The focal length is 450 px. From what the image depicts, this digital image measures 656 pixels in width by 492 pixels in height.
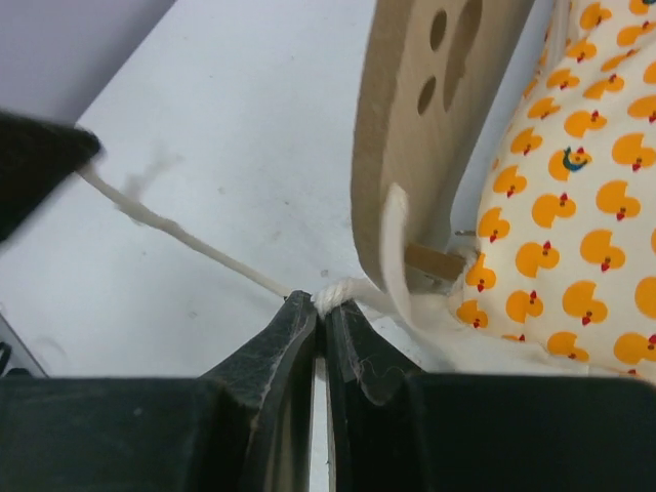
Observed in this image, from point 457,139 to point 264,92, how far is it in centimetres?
26.9

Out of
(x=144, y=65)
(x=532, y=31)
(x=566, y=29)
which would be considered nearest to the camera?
(x=566, y=29)

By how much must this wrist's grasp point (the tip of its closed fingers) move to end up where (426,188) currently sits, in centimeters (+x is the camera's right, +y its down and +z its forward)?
(5.1, -4.6, 6.6)

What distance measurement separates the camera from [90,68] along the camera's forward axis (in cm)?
52.0

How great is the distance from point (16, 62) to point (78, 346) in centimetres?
30.4

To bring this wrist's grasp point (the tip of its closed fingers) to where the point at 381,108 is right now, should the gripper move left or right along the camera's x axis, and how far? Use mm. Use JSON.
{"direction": "right", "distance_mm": 20}

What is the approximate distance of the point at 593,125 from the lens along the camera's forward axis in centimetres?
18.9

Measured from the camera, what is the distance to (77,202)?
480mm

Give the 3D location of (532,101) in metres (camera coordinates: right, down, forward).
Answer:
(0.102, -0.072, 0.221)

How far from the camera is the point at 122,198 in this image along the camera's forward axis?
46.1cm

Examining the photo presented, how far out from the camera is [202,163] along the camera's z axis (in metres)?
0.446

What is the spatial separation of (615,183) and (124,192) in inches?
17.22

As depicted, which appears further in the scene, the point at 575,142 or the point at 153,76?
the point at 153,76

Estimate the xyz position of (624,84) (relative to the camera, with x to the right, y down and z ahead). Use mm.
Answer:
(130, -71, 192)

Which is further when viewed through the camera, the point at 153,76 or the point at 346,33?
the point at 153,76

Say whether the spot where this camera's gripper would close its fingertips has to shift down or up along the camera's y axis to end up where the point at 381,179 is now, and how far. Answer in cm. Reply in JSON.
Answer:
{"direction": "up", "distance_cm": 4.2}

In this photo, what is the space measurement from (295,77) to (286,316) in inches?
14.89

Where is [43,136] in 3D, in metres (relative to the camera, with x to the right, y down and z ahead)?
(-0.126, -0.049, 0.196)

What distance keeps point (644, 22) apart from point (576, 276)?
13.5cm

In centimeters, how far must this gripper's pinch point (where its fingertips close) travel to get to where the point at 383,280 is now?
5.1

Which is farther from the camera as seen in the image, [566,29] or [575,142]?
[566,29]

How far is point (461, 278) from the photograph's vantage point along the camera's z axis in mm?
208

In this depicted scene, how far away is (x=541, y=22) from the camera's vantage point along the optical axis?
0.384 meters

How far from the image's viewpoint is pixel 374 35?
13.8 cm

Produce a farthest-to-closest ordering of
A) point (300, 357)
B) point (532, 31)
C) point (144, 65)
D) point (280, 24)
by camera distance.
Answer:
point (144, 65)
point (280, 24)
point (532, 31)
point (300, 357)

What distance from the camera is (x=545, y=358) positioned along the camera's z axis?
0.613 feet

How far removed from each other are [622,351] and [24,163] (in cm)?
26.1
